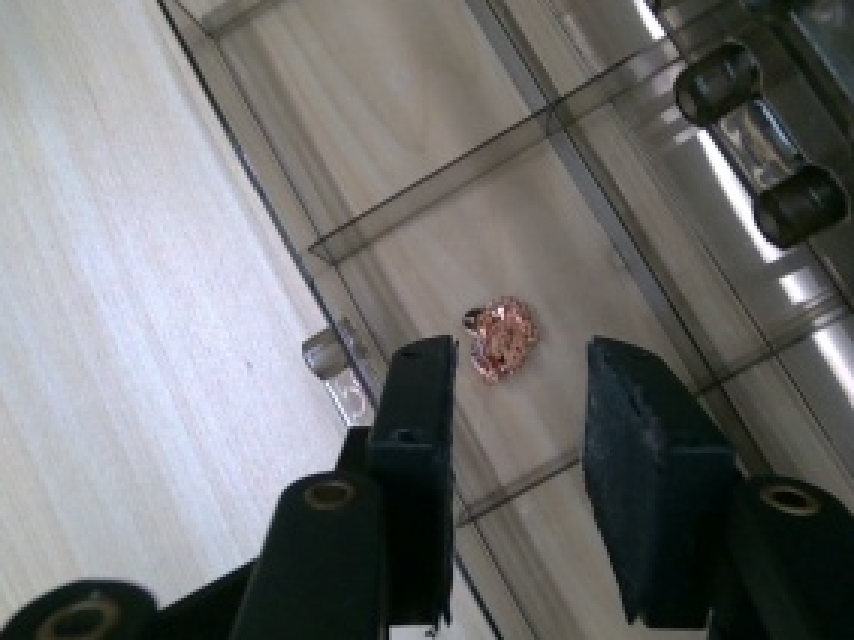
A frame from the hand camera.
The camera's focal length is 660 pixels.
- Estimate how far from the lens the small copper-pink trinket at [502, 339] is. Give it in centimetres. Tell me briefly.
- In camera coordinates, the small copper-pink trinket at [502, 339] has a depth of 16.0cm.
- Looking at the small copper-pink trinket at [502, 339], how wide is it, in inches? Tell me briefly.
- The width across the small copper-pink trinket at [502, 339] works out to 0.7in.
